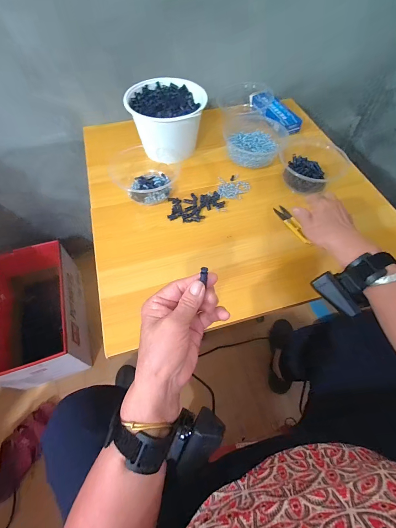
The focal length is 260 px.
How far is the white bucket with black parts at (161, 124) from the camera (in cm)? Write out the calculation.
Edges: (165, 77), (165, 164)
Actual span ≈ 19.5 cm
Apparent span = 164 − 77 = 87 px
Distance = focal length × actual span ÷ apparent span = 260 × 19.5 ÷ 87 = 58.3 cm
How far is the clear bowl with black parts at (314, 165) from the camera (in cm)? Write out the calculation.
Edges: (282, 162), (350, 162)
Actual span ≈ 14.7 cm
Apparent span = 350 − 282 = 68 px
Distance = focal length × actual span ÷ apparent span = 260 × 14.7 ÷ 68 = 56.2 cm
